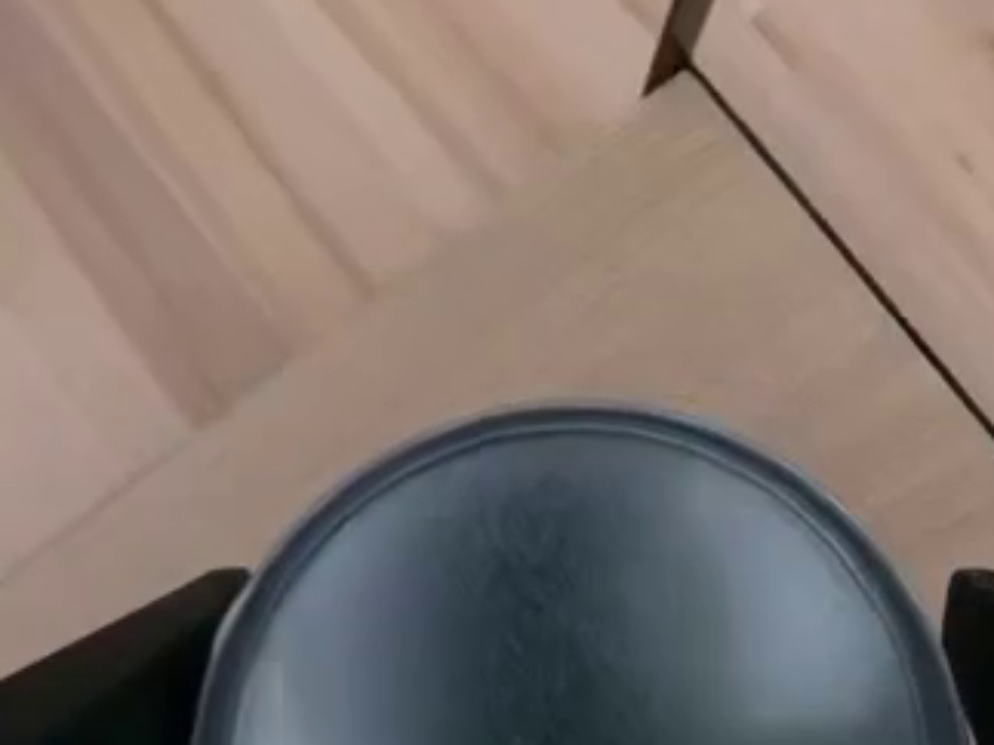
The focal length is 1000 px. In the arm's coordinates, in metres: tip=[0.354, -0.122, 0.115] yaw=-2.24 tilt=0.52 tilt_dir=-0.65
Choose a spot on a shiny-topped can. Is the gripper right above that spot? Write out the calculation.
Shiny-topped can: pixel (580, 734)
Going straight down, the gripper lands at: (620, 602)
Offset right in the image ≈ -0.006 m
Offset up in the image ≈ -0.011 m
Image right, in the arm's axes = (cos(yaw), sin(yaw)) = (cos(-2.24), sin(-2.24)) = (-0.620, -0.784)
Image up, in the arm's axes = (-sin(yaw), cos(yaw)) = (0.784, -0.620)
Move = offset right * image right + offset up * image up = -0.006 * (-0.620, -0.784) + (-0.011) * (0.784, -0.620) = (-0.005, 0.012) m
Goal = tip + move = (0.354, -0.122) + (-0.005, 0.012) = (0.349, -0.110) m
Distance to move = sqrt((-0.005)^2 + 0.012^2) = 0.013 m
Lined up (within 0.02 m)? 0.013 < 0.02, so yes
